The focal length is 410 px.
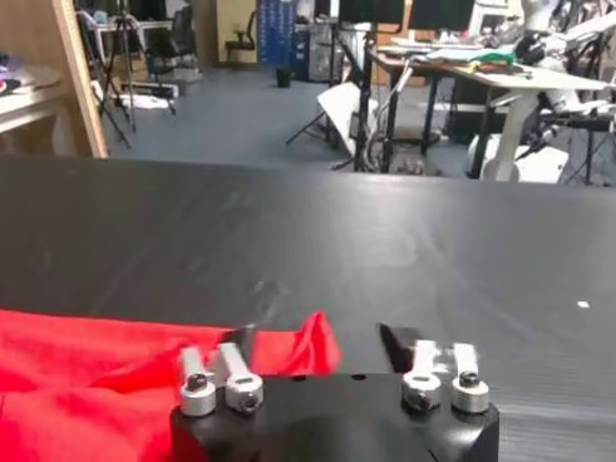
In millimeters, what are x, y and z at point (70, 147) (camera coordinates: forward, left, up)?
(1144, 667, 234)

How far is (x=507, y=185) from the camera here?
0.515m

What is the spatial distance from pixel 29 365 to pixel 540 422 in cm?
28.2

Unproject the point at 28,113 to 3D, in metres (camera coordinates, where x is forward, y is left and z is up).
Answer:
(0.947, 0.653, 0.274)

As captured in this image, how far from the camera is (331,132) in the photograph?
11.084ft

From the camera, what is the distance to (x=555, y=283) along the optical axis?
33.6 centimetres

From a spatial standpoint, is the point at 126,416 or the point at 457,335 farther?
the point at 457,335

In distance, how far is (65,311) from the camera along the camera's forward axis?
0.284 meters

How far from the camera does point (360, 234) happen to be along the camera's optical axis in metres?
0.395

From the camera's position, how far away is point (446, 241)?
0.389 meters

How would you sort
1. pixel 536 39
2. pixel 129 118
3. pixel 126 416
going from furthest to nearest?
pixel 129 118 → pixel 536 39 → pixel 126 416

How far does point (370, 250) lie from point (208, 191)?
8.09 inches

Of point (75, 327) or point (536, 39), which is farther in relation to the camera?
point (536, 39)

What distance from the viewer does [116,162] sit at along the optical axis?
0.541 metres

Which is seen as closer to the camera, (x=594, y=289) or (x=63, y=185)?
(x=594, y=289)

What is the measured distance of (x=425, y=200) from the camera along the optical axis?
467 millimetres

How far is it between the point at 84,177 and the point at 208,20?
6642 mm

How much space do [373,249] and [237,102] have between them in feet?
14.716

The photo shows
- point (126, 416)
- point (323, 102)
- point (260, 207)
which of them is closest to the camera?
point (126, 416)

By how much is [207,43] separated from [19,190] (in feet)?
21.709

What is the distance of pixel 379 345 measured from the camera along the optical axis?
0.267 m

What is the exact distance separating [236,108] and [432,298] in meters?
4.295

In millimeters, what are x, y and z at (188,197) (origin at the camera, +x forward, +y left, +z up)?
(454, 132, 37)
